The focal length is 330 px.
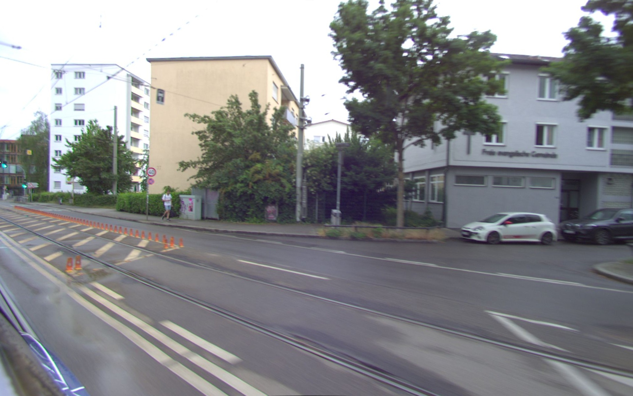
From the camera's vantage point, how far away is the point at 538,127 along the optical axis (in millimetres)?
21111

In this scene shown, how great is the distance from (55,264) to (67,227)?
32.6 ft

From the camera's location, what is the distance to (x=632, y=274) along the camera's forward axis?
24.7 ft

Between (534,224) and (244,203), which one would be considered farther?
(244,203)

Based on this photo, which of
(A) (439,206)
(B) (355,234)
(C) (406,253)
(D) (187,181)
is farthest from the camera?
(D) (187,181)

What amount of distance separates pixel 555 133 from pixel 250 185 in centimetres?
1863

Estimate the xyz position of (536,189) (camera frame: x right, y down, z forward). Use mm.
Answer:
(13767, -411, 20117)

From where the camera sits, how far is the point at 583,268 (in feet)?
31.3

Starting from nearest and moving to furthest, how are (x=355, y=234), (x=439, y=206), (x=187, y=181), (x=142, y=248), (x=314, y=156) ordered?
(x=142, y=248) < (x=355, y=234) < (x=314, y=156) < (x=439, y=206) < (x=187, y=181)

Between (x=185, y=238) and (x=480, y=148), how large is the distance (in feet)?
55.1

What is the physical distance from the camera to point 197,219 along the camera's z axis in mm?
21360

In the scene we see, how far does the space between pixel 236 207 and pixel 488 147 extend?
605 inches

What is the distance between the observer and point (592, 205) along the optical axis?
20949 mm

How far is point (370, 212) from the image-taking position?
2111 cm

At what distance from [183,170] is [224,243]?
12469 millimetres

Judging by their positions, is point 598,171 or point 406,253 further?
point 598,171

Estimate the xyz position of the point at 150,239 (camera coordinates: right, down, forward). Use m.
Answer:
(-5.95, 1.53, 12.13)

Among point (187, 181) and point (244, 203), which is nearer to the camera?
point (244, 203)

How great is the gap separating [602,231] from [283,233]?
1467cm

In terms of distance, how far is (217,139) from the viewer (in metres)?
23.1

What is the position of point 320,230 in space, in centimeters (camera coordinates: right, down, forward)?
(42, 152, 1528)

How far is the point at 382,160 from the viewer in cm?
1980

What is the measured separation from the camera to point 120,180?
40.3m
